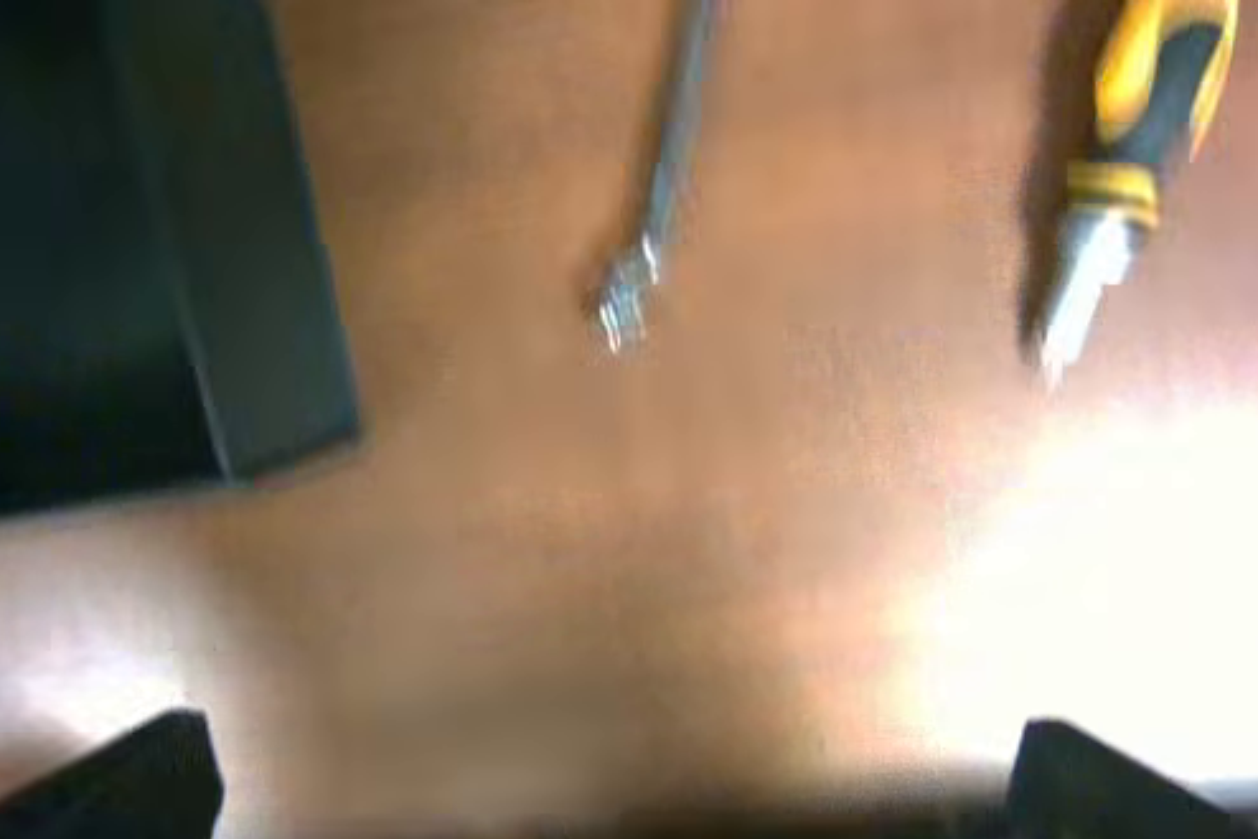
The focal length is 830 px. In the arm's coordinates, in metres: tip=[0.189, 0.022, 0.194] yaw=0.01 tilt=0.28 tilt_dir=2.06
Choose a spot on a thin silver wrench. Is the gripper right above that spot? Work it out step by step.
Thin silver wrench: at (639, 265)
Spot straight below the gripper: (690, 448)
Offset right in the image ≈ -0.020 m
Offset up in the image ≈ 0.063 m
Image right, in the arm's axes = (cos(yaw), sin(yaw)) = (cos(0.01), sin(0.01)) = (1.000, 0.010)
Image up, in the arm's axes = (-sin(yaw), cos(yaw)) = (-0.010, 1.000)
Move = offset right × image right + offset up × image up = -0.020 × (1.000, 0.010) + 0.063 × (-0.010, 1.000) = (-0.021, 0.063) m
Target = tip + move = (0.189, 0.022) + (-0.021, 0.063) = (0.168, 0.085) m
Length of the move = √((-0.021)² + 0.063²) = 0.066 m
Lined up (within 0.02 m)? 0.066 ≥ 0.02, so no
